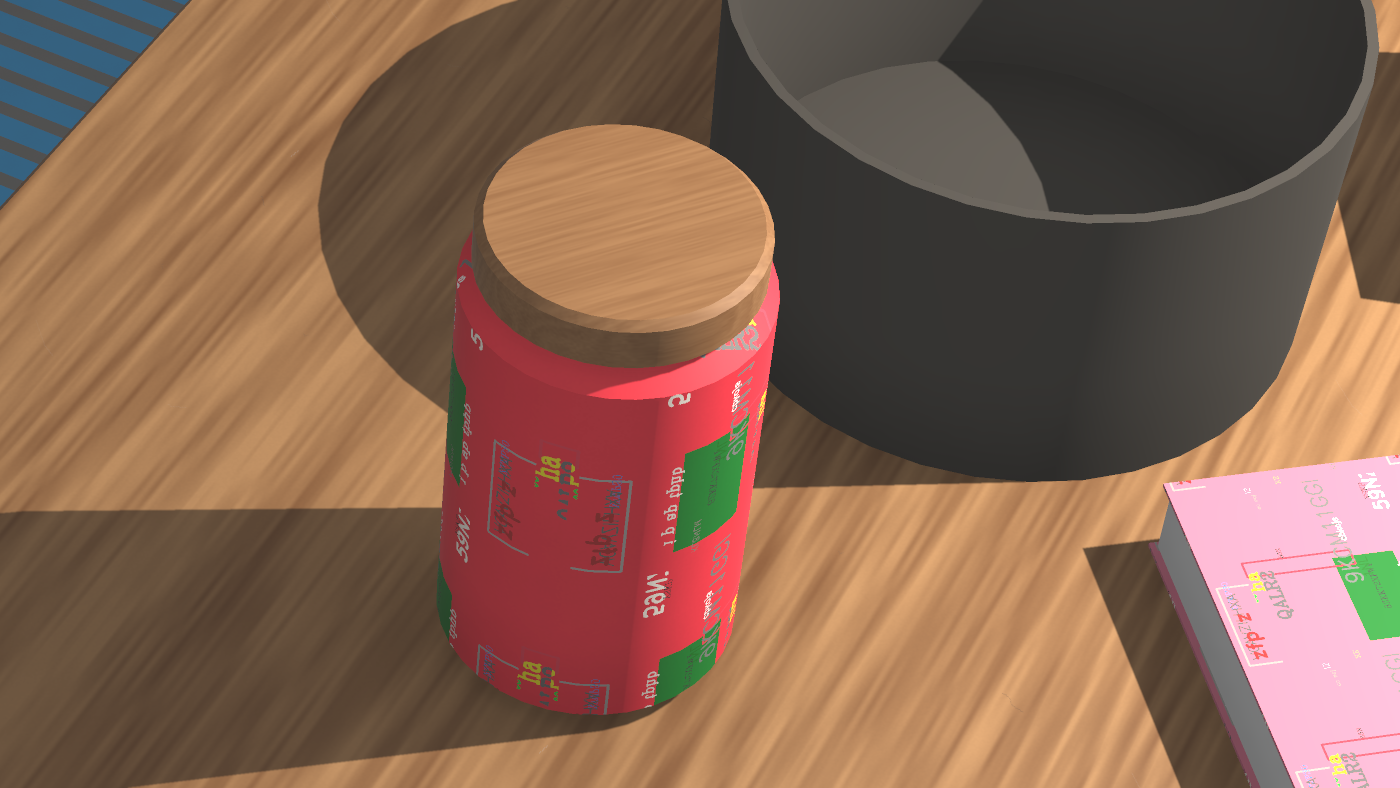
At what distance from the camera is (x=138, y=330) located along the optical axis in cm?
106.9

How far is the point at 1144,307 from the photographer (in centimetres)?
101.6

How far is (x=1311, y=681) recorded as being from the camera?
988 millimetres

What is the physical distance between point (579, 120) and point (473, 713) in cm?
21.9

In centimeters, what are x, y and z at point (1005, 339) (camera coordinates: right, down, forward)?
(7.7, -1.4, 102.1)

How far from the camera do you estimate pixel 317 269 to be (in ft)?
3.579

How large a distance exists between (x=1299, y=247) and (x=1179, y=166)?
0.109 meters

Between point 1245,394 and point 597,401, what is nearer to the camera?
point 597,401

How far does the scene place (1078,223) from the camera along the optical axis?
3.248 ft

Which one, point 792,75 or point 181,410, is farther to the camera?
point 792,75

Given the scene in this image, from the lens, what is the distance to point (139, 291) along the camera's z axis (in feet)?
3.540

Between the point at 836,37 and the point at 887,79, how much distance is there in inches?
0.95

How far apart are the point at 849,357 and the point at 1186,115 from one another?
16.3 cm

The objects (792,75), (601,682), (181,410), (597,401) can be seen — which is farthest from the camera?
(792,75)

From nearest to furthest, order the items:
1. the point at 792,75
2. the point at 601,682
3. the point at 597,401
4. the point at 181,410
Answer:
the point at 597,401
the point at 601,682
the point at 181,410
the point at 792,75

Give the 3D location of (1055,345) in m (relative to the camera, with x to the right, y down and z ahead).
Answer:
(0.089, -0.012, 1.021)

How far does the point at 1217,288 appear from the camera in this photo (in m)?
1.023

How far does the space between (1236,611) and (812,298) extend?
13.6 cm

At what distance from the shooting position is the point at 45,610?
99.9 cm

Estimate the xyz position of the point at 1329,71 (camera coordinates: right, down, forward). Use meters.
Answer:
(0.168, -0.086, 1.084)

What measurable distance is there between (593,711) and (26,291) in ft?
0.677

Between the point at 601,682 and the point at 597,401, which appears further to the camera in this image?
the point at 601,682

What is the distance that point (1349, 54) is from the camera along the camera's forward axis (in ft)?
3.504
